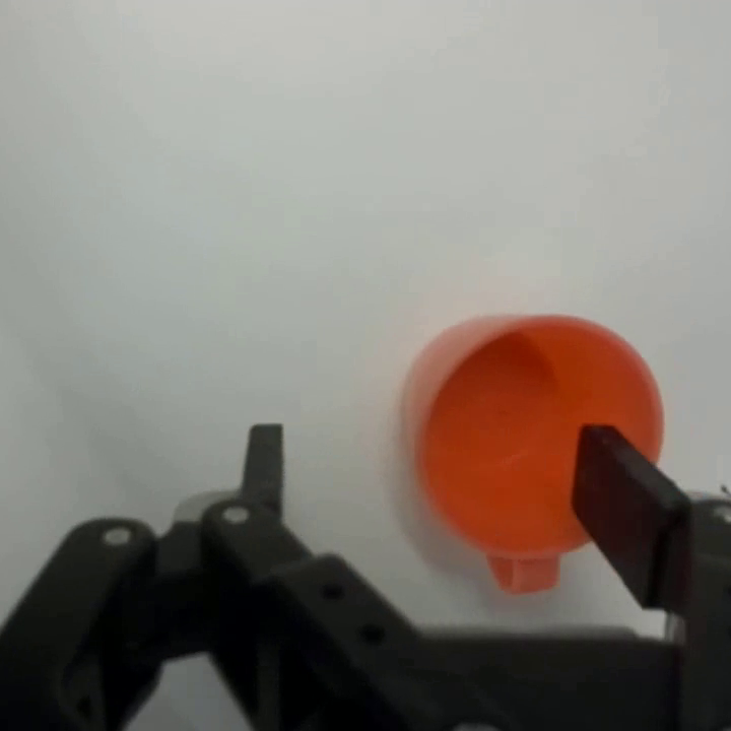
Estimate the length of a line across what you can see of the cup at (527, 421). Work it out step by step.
Real size: about 6.4 cm
Edge pixels: (442, 524), (605, 328)
Apparent size = sqrt((605 - 442)^2 + (524 - 328)^2) = 255 px
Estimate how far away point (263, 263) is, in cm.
19.8
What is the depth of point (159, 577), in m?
0.114
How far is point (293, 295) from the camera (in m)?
0.201
